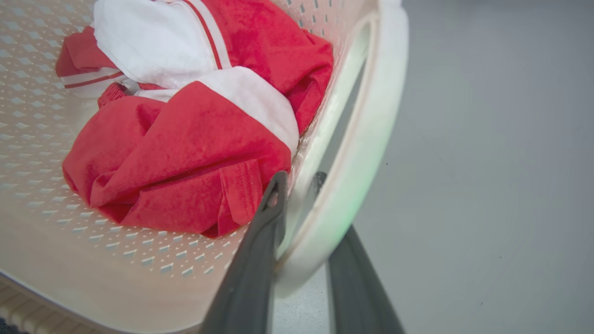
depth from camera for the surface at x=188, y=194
17.5 cm.
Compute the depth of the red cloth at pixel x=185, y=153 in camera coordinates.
17.5 cm or so.
